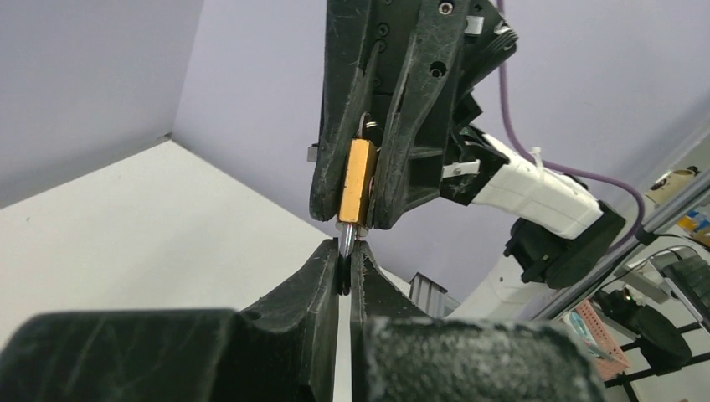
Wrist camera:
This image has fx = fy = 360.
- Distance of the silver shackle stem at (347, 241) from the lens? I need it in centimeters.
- ~12.8 cm.
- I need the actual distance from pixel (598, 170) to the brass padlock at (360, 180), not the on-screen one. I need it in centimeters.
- ~80.6 cm.
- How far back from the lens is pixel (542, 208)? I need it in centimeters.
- ~38.0 cm.
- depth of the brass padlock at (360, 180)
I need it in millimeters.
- ~130 mm.
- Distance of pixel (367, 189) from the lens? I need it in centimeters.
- ~13.4 cm.
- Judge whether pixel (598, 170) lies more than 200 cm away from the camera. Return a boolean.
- False
